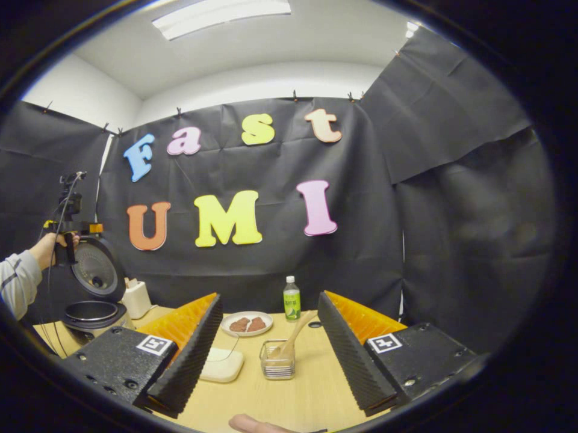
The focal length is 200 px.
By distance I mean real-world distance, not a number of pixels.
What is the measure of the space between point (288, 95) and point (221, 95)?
85.1cm

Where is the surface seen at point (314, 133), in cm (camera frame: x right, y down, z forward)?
(16.1, -54.9, 105.2)

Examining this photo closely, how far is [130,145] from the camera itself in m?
0.943

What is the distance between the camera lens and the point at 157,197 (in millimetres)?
931

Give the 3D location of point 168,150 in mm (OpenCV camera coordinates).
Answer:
(-727, -475, 970)

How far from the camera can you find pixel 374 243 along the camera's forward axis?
3.104 ft

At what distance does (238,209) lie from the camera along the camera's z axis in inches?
37.75

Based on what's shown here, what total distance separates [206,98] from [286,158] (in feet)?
4.366

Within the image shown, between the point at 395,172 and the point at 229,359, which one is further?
the point at 395,172

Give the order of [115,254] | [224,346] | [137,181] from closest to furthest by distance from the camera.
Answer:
[115,254]
[224,346]
[137,181]

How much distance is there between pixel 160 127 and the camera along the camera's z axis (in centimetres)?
98.5

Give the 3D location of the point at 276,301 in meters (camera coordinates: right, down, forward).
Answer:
(-0.052, 0.482, 0.894)

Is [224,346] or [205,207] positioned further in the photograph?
[205,207]

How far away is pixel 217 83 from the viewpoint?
1504mm

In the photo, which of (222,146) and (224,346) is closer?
(224,346)

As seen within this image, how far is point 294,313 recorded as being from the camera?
25.92 inches

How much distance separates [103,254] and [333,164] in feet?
3.613

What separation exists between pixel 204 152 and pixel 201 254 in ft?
2.123

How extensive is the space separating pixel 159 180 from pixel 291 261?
2.991 feet

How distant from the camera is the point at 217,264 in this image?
89.9 cm

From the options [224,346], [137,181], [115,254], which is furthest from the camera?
[137,181]

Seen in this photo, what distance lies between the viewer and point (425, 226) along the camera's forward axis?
754mm

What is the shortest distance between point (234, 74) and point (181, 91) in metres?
0.634
